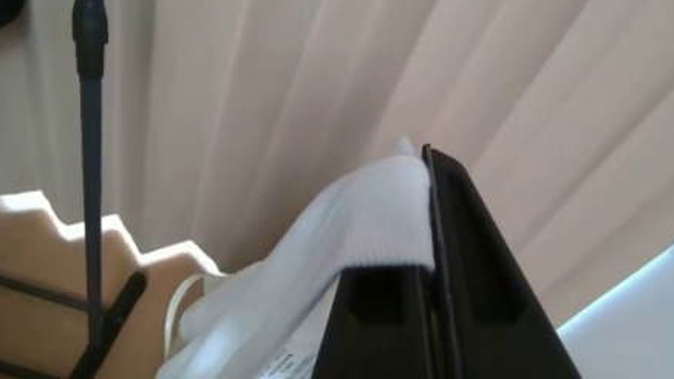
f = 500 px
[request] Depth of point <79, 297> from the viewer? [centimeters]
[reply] Close to 118.8 centimeters.
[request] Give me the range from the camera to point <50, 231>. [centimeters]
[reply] I'd say 127.5 centimeters.
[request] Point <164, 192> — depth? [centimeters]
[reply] About 114.6 centimeters.
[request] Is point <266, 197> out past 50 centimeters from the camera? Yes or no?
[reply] Yes
